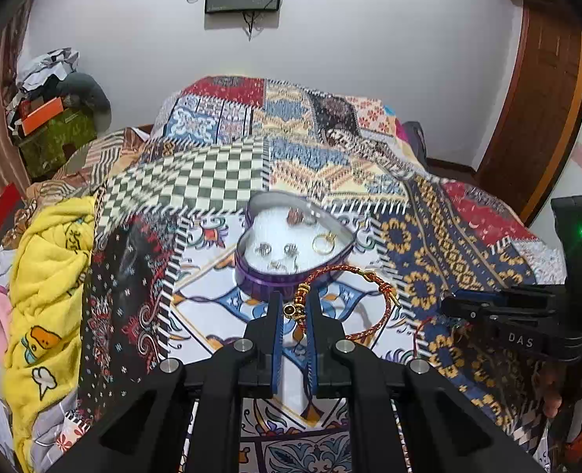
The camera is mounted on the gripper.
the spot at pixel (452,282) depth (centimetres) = 22
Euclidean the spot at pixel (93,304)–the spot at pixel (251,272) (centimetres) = 22
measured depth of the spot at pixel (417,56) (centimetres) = 108
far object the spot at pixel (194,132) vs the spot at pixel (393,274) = spot at pixel (194,132)
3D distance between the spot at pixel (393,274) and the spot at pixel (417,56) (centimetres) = 165
